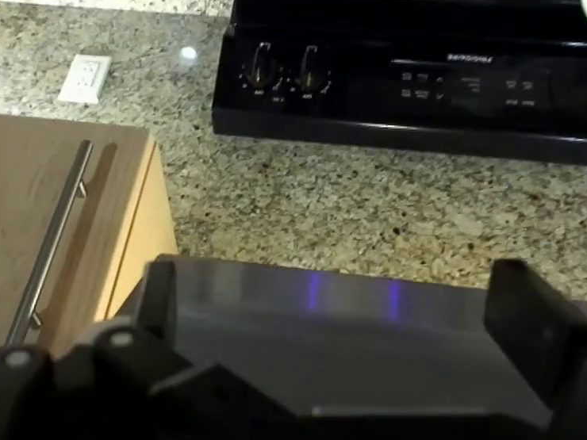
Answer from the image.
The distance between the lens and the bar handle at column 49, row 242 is 0.451 m.
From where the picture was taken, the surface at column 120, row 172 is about 0.548 m away.
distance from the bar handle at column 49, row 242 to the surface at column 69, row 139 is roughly 0.152 m
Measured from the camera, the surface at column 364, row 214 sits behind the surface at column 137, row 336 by 0.778 m.
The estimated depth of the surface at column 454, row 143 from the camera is 0.934 m.
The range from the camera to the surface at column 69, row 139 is 0.563 m.
